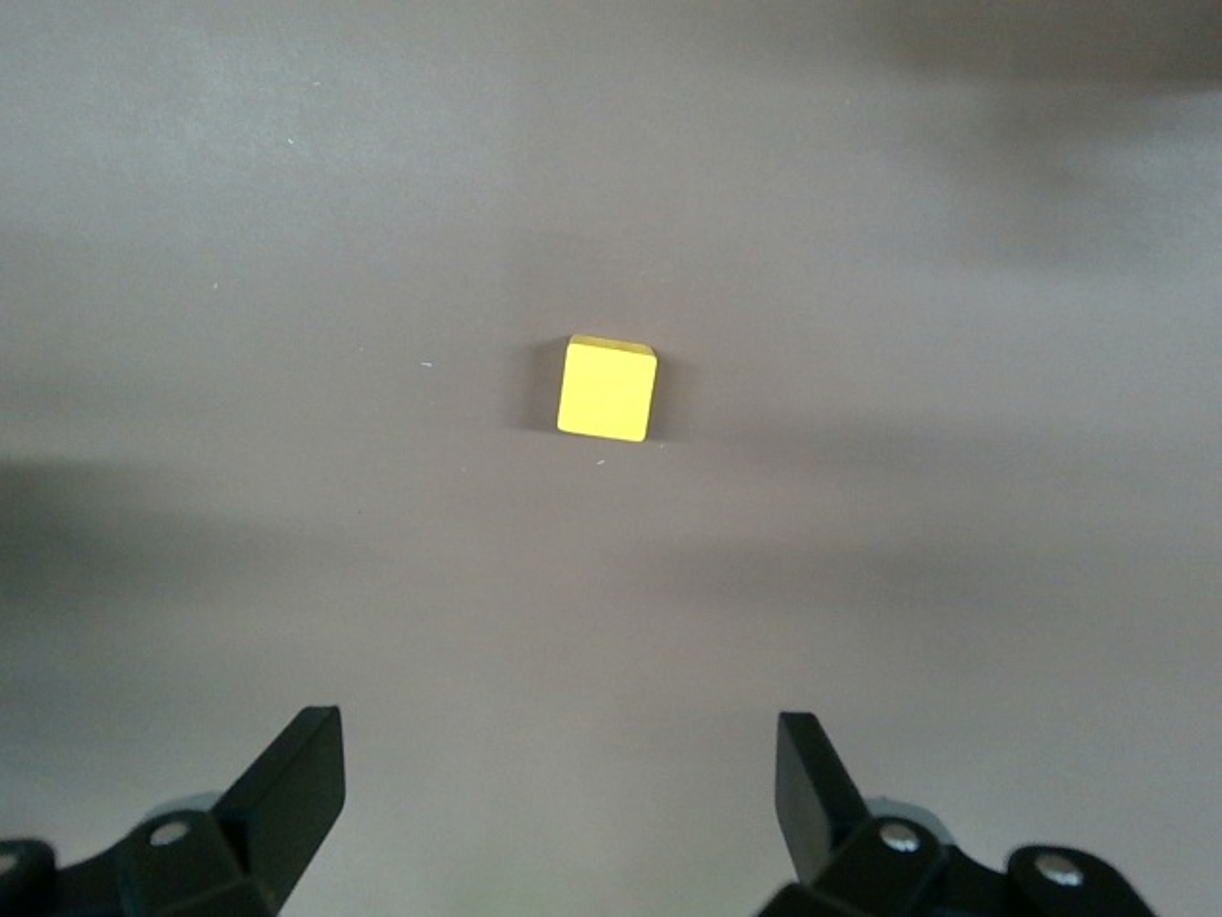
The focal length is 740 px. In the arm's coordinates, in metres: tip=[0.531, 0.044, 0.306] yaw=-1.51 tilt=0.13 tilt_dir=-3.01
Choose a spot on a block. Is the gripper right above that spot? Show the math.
Block: pixel (608, 388)
Spot straight below the gripper: (588, 439)
Offset right in the picture ~ 0.011 m
Offset up in the picture ~ 0.039 m
Picture right, in the arm's axes = (cos(yaw), sin(yaw)) = (cos(-1.51), sin(-1.51)) = (0.061, -0.998)
Picture up, in the arm's axes = (-sin(yaw), cos(yaw)) = (0.998, 0.061)
Move = offset right * picture right + offset up * picture up = 0.011 * (0.061, -0.998) + 0.039 * (0.998, 0.061) = (0.040, -0.009) m
Goal = tip + move = (0.531, 0.044) + (0.040, -0.009) = (0.571, 0.035) m
Distance to move = sqrt(0.040**2 + (-0.009)**2) = 0.041 m
Lined up (within 0.02 m)? 0.041 >= 0.02, so no
